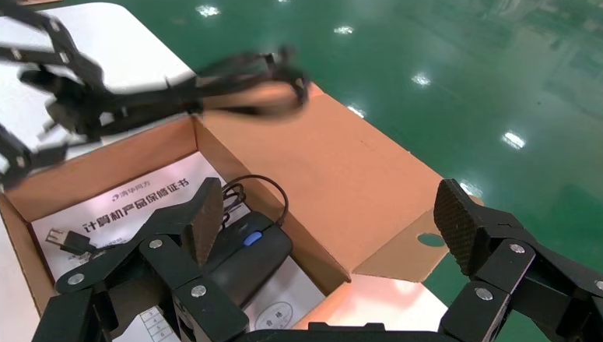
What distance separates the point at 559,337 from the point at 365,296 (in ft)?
0.731

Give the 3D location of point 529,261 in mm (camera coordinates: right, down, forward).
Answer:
(64, 25, 93)

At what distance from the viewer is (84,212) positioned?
0.318 meters

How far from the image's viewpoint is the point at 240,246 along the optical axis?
28.4 centimetres

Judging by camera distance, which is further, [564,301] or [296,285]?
[296,285]

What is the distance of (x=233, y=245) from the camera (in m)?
0.284

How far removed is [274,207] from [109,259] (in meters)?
0.220

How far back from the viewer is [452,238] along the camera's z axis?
13.3 cm

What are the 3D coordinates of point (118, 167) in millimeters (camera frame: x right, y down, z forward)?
(-179, -3, 335)

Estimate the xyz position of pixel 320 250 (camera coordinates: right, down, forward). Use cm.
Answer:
(1.6, 6.6, 28.2)

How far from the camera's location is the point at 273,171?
327mm

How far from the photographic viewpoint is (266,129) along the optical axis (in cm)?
36.4

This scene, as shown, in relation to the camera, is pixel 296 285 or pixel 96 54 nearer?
pixel 296 285

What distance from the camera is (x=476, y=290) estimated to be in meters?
0.082

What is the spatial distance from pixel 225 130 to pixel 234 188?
6.0cm

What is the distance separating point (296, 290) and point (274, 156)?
12.9 centimetres

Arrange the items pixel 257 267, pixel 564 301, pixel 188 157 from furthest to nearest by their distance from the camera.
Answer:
pixel 188 157 > pixel 257 267 > pixel 564 301

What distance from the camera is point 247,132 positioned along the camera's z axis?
1.167ft

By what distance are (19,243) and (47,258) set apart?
2.4 cm

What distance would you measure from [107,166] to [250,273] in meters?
0.174

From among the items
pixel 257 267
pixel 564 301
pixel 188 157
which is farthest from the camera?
pixel 188 157

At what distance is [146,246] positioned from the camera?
10.0cm

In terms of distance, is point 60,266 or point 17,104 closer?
point 60,266
